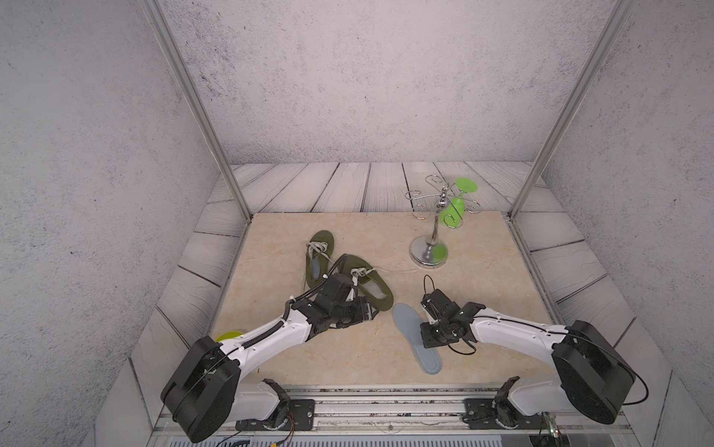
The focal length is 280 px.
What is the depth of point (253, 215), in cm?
125.8
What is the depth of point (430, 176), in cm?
95.4
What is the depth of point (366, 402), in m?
0.778
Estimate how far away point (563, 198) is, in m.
0.970
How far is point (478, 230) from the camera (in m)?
1.183
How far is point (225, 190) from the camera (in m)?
1.120
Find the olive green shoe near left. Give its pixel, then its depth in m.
(318, 250), 1.024 m
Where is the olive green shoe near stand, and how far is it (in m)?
(365, 277), 0.953 m
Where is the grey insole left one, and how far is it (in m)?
(408, 321), 0.922 m
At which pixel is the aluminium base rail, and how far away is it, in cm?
(377, 411), 76.1 cm
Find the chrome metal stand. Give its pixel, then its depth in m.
(431, 250), 1.078 m
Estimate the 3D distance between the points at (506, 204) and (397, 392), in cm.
90.0
